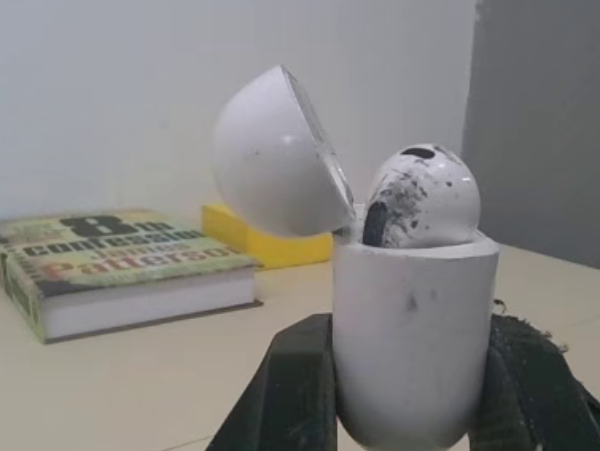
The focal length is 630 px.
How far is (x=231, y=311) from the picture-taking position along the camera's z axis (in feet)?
1.67

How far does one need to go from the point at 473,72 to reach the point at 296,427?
0.93 meters

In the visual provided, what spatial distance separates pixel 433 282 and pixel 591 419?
0.90 inches

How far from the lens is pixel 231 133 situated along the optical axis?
7.6 cm

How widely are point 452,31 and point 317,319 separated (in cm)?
92.7

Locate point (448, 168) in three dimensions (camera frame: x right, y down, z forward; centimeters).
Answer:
(1.8, -0.7, 7.7)

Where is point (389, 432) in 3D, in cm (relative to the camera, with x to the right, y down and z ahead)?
(1.1, 2.6, 7.6)

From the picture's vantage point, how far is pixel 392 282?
72 millimetres

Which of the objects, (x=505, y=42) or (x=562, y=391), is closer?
(x=562, y=391)

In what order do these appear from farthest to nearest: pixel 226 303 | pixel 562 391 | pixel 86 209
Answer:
pixel 86 209, pixel 226 303, pixel 562 391

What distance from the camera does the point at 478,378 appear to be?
0.08 m

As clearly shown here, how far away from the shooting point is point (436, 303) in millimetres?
72

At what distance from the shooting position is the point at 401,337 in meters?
0.07

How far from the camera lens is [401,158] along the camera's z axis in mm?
79

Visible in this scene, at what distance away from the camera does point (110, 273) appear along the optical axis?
0.48m

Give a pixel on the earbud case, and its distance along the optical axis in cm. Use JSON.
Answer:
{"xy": [412, 354], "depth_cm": 7.3}

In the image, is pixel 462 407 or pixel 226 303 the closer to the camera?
pixel 462 407
